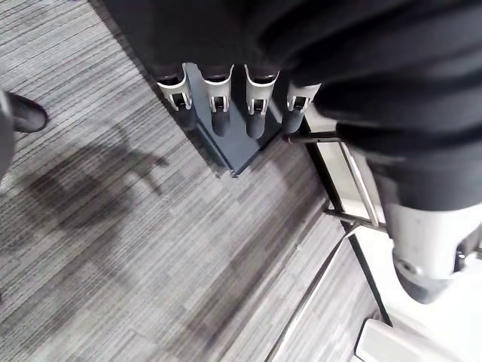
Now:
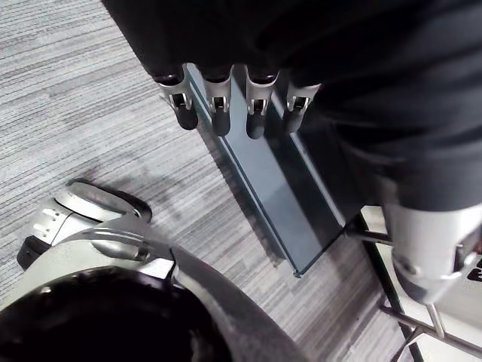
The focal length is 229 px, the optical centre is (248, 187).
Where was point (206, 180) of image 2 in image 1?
[117, 76]
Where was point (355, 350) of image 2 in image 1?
[302, 248]
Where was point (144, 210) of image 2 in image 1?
[35, 111]
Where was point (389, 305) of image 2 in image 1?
[333, 208]
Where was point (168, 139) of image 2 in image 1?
[52, 18]
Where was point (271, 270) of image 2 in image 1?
[214, 180]
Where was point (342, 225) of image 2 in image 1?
[280, 123]
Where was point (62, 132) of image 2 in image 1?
out of view
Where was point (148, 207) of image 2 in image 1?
[42, 108]
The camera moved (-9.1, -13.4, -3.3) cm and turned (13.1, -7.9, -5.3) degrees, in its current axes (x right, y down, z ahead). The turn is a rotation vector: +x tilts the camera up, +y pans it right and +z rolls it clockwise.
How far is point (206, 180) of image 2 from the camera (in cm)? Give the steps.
Match in image 1: (117, 76)
Lens distortion: small
Without the rotation = (117, 76) rotated by (-13.1, 7.9, 5.3) degrees = (171, 131)
Parallax in y = 131 - 180 = -49 px
Pixels from centre = 131 - 187 = -56 px
Depth = (focal length * move down - pixels from centre * move ahead) / parallax = (229 * (-13.4) - (-56) * (-3.3)) / (-49) = (-3068.6 - 184.8) / (-49) = -3253.4 / (-49) = 66.4 cm
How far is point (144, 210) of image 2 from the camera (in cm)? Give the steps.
Match in image 1: (35, 111)
Lens distortion: small
Without the rotation = (35, 111) rotated by (-13.1, 7.9, 5.3) degrees = (100, 156)
Parallax in y = 156 - 210 = -54 px
Pixels from centre = 156 - 187 = -31 px
Depth = (focal length * move down - pixels from centre * move ahead) / parallax = (229 * (-13.4) - (-31) * (-3.3)) / (-54) = (-3068.6 - 102.3) / (-54) = -3170.9 / (-54) = 58.7 cm
